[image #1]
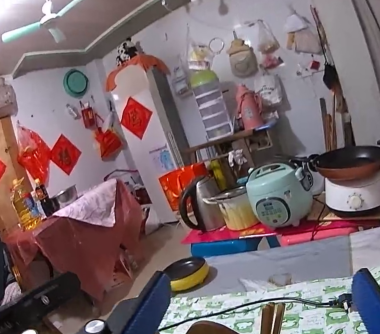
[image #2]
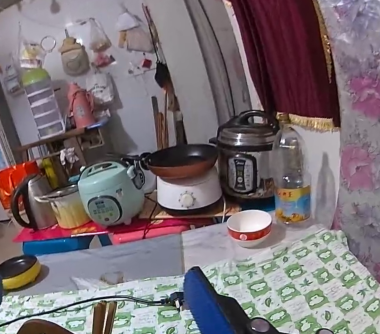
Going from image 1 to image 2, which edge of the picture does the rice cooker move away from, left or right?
right
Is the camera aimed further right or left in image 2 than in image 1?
right
